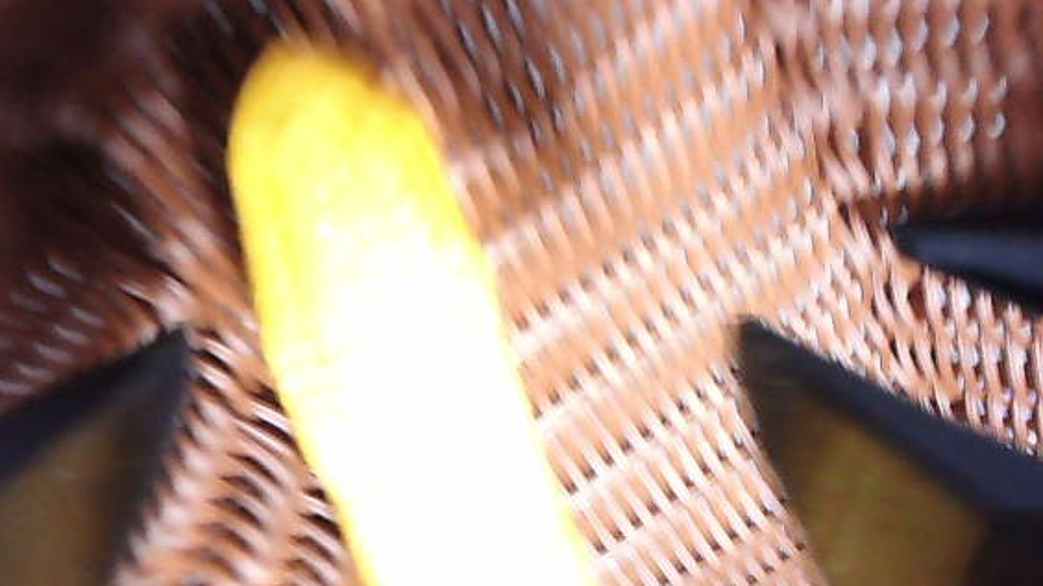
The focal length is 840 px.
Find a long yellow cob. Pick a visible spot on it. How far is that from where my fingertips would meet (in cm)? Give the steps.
Where the fingertips would meet: at (464, 346), depth ≈ 13.3 cm
Long yellow cob: at (387, 350), depth ≈ 16.1 cm
Forward = object depth - fingertip depth = 16.1 - 13.3 = 2.8 cm
Right of the fingertips ≈ -1.5 cm
Down from the fingertips ≈ 0.6 cm
Distance = √(forward² + right² + down²) = √(2.8² + (-1.5)² + 0.6²) = 3.2 cm
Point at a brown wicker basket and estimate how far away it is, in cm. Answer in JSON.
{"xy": [707, 8], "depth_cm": 20.4}
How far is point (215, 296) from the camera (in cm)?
20.0
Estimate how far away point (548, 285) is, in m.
0.201
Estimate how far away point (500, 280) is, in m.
0.200
